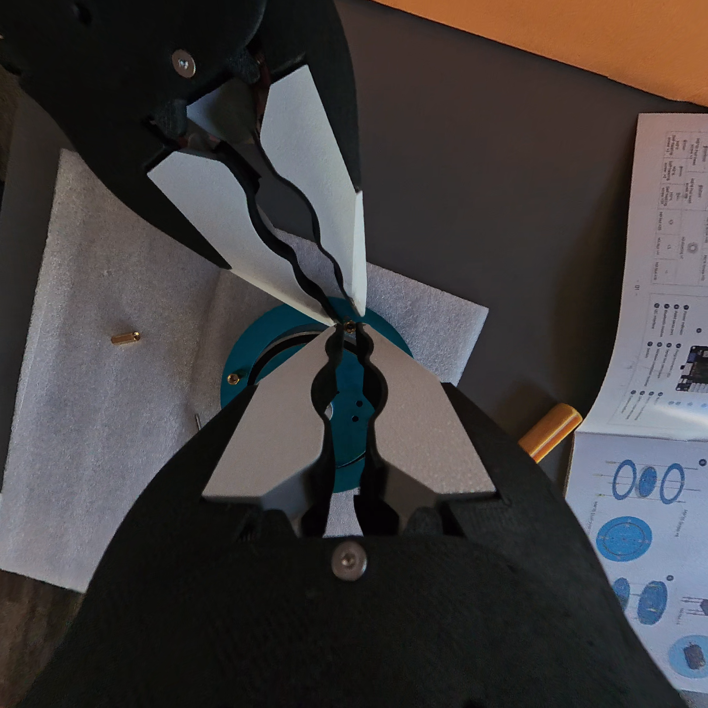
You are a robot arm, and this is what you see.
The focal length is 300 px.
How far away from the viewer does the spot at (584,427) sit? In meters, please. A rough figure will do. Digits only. 0.21
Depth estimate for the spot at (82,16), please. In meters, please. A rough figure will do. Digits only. 0.08
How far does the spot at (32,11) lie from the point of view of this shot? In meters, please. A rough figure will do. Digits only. 0.07
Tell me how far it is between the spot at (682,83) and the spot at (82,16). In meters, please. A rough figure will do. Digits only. 0.27
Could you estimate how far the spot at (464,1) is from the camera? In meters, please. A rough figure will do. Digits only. 0.15
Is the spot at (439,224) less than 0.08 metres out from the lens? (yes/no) no
